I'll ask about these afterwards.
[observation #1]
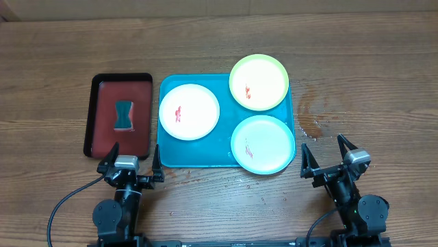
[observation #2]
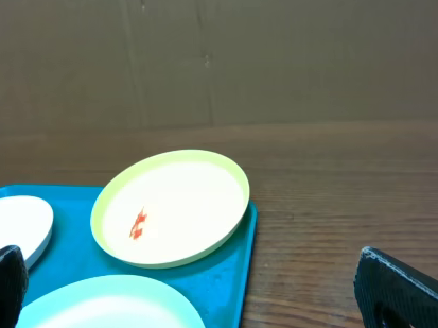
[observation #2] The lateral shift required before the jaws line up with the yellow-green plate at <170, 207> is 1 inch left.
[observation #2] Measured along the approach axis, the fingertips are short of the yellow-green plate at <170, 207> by 11 inches.
